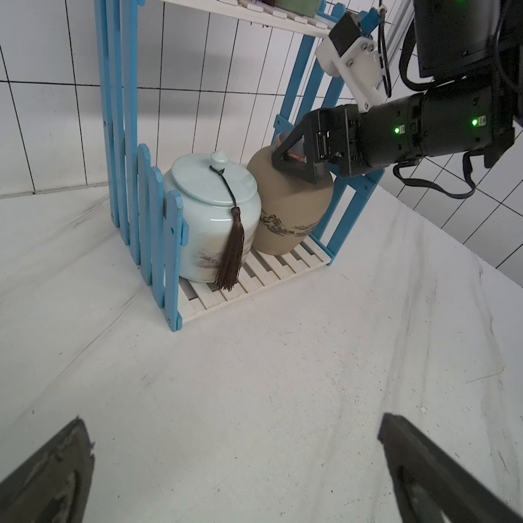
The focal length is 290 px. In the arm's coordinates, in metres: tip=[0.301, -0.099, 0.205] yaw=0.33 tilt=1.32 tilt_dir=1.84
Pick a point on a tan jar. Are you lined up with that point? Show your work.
Tan jar: at (291, 213)
Spot straight below the gripper: below the image
Gap right in the image ≈ 0.102 m
Gap up in the image ≈ 0.273 m
Image right, in the arm's axes = (cos(yaw), sin(yaw)) = (cos(0.33), sin(0.33)) = (0.946, 0.324)
Image up, in the arm's axes = (-sin(yaw), cos(yaw)) = (-0.324, 0.946)
Move = gap right × image right + gap up × image up = 0.102 × (0.946, 0.324) + 0.273 × (-0.324, 0.946) = (0.008, 0.291) m
Target = tip + move = (0.301, -0.099) + (0.008, 0.291) = (0.309, 0.192) m
Length of the move = √(0.008² + 0.291²) = 0.291 m
Lined up (within 0.02 m)? 0.291 ≥ 0.02, so no
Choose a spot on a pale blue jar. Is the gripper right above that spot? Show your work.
Pale blue jar: at (205, 226)
Spot straight below the gripper: below the image
Gap right in the image ≈ -0.005 m
Gap up in the image ≈ 0.210 m
Image right, in the arm's axes = (cos(yaw), sin(yaw)) = (cos(0.33), sin(0.33)) = (0.946, 0.324)
Image up, in the arm's axes = (-sin(yaw), cos(yaw)) = (-0.324, 0.946)
Move = gap right × image right + gap up × image up = -0.005 × (0.946, 0.324) + 0.210 × (-0.324, 0.946) = (-0.073, 0.197) m
Target = tip + move = (0.301, -0.099) + (-0.073, 0.197) = (0.228, 0.098) m
Length of the move = √((-0.073)² + 0.197²) = 0.210 m
Lined up (within 0.02 m)? 0.210 ≥ 0.02, so no
